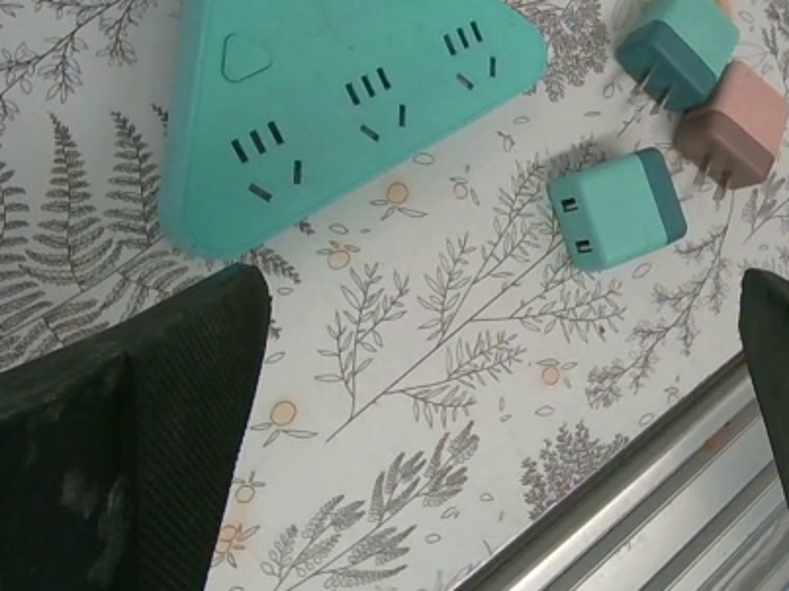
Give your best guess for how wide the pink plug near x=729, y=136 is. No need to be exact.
54 millimetres.
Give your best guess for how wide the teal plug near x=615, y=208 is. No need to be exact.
49 millimetres.
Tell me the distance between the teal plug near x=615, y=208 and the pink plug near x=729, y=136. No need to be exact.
72 millimetres.
